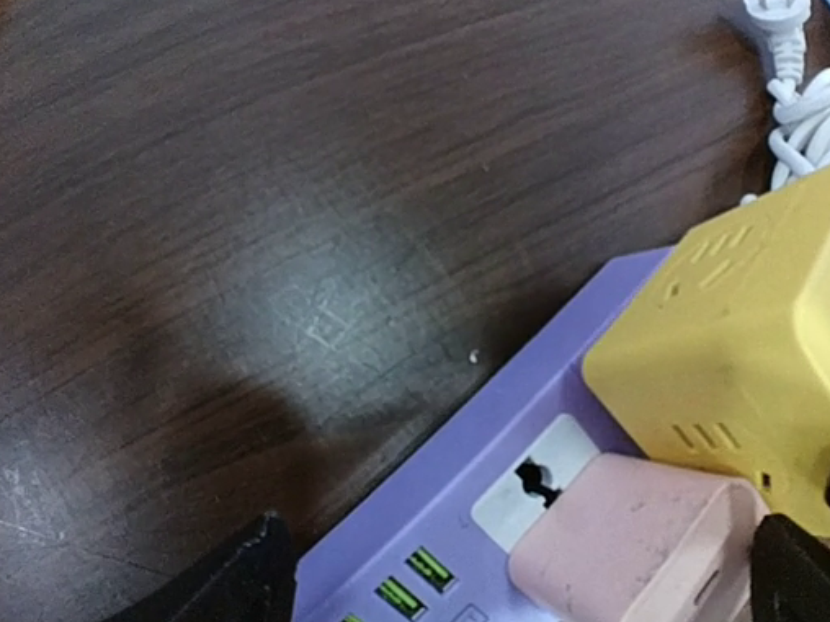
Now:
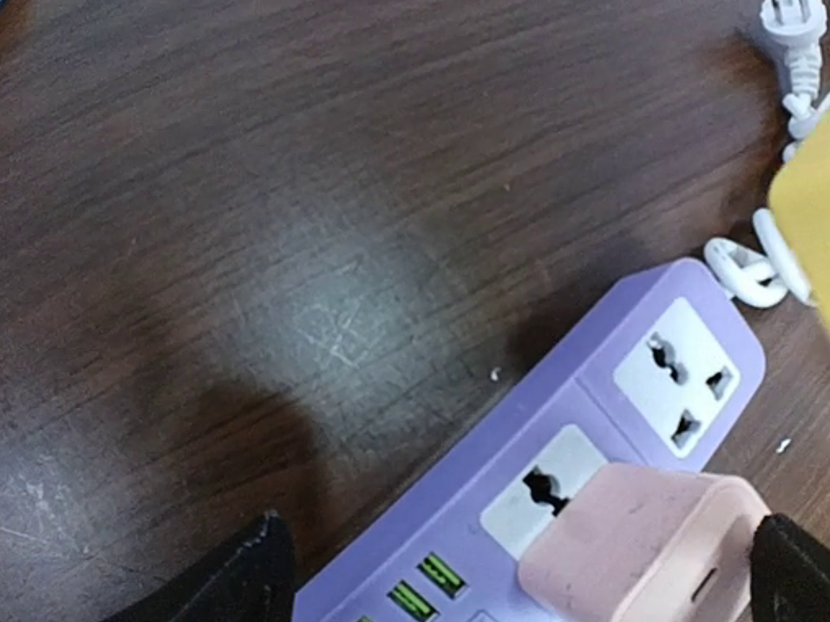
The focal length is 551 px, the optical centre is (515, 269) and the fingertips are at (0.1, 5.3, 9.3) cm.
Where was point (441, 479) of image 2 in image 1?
[428, 469]
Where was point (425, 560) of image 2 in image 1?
[413, 555]
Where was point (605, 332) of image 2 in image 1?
[599, 317]
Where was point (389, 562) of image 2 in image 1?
[377, 558]
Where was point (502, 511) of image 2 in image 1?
[493, 504]
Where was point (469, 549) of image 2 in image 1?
[458, 542]
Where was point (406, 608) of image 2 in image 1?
[392, 603]
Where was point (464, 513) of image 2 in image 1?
[454, 507]
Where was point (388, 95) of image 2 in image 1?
[367, 76]
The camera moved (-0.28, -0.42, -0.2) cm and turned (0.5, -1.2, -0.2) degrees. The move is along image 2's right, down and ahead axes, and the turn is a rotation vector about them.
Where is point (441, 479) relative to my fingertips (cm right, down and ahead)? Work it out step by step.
Same point in image 1: (428, 469)
Lens distortion: small
With the camera's turn undone = (428, 469) rotated by (-0.5, 1.2, 0.2) degrees = (439, 474)
Shift in y = 474 - 479 = -5 px, too small to triangulate
Estimated depth ≈ 13.0 cm
Right of the camera ≈ -1.8 cm
Down from the camera ≈ 5.2 cm
Offset = (right, down, depth) - fingertips = (-1.8, 5.2, 13.0) - (0.1, 5.3, 9.3) = (-1.9, -0.1, 3.7) cm
Between the fingers? no
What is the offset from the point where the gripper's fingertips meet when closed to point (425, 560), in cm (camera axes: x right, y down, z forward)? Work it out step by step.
Same point in image 1: (413, 555)
Lens distortion: too large to triangulate
Estimated depth ≈ 11.0 cm
Right of the camera ≈ -2.0 cm
Down from the camera ≈ 6.5 cm
Offset = (right, down, depth) - fingertips = (-2.0, 6.5, 11.0) - (0.1, 5.3, 9.3) = (-2.1, 1.2, 1.7) cm
Between the fingers? maybe
